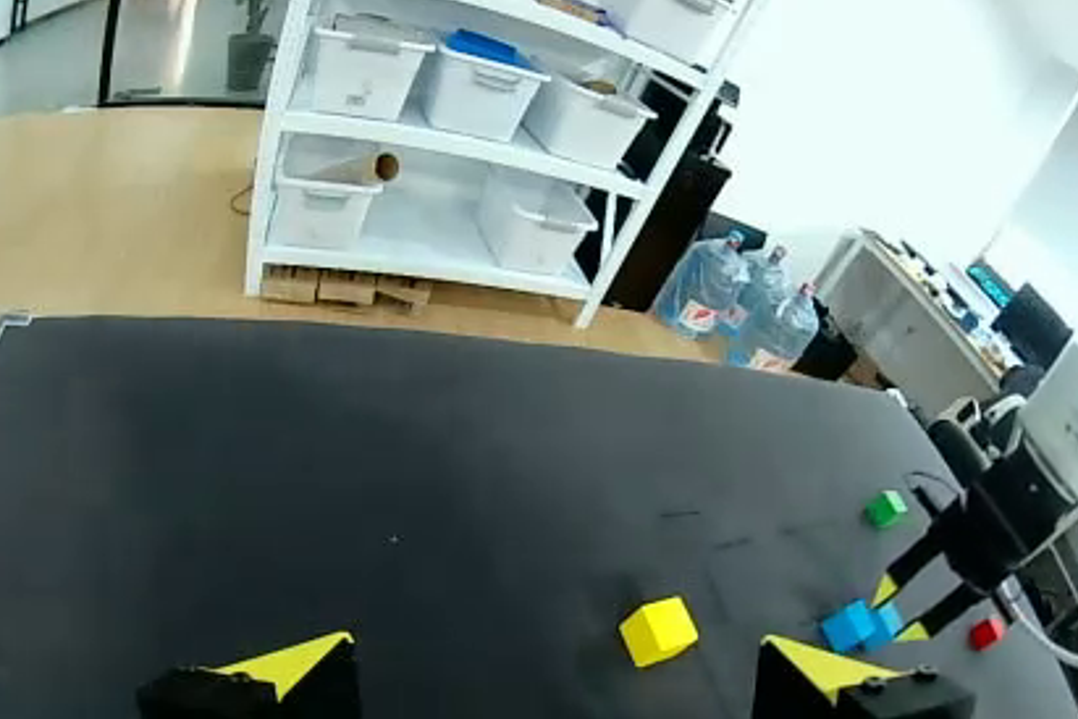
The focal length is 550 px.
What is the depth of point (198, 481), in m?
0.269
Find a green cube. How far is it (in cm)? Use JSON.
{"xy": [887, 507], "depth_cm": 51.6}
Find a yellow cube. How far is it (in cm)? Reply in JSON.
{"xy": [662, 628], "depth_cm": 30.2}
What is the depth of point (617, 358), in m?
0.523
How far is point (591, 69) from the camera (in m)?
1.546
